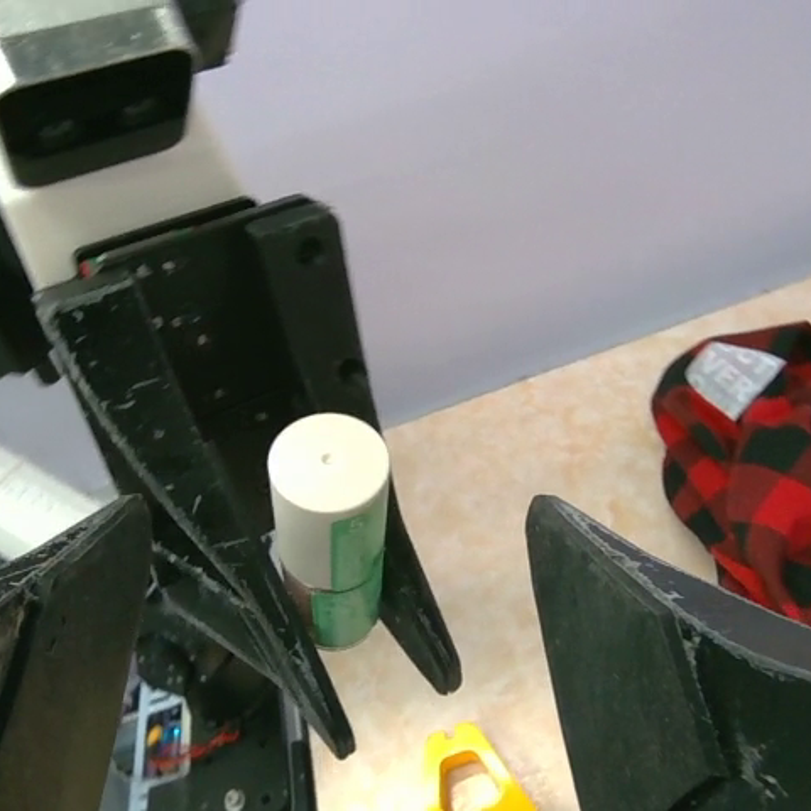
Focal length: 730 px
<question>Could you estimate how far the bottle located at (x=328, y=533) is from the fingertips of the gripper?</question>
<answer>10 millimetres.</answer>
